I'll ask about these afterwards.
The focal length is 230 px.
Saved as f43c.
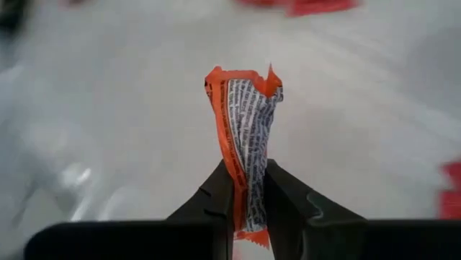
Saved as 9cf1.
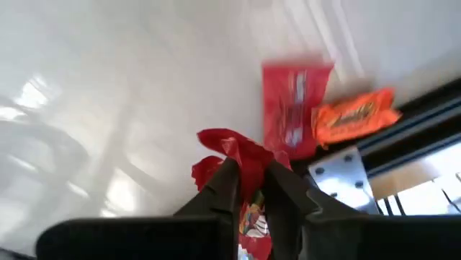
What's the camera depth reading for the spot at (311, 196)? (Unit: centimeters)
6.9 centimetres
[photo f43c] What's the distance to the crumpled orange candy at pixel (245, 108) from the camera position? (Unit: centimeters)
8.8 centimetres
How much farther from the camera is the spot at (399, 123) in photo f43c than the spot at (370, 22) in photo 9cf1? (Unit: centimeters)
8.3 centimetres
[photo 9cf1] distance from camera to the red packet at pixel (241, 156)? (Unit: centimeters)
9.7 centimetres
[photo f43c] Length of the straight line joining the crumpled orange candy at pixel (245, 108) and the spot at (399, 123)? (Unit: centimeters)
24.1 centimetres
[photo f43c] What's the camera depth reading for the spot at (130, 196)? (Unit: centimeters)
39.8 centimetres
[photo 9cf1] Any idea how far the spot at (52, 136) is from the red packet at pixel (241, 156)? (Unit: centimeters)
18.7 centimetres
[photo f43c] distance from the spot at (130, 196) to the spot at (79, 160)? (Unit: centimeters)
13.8 centimetres
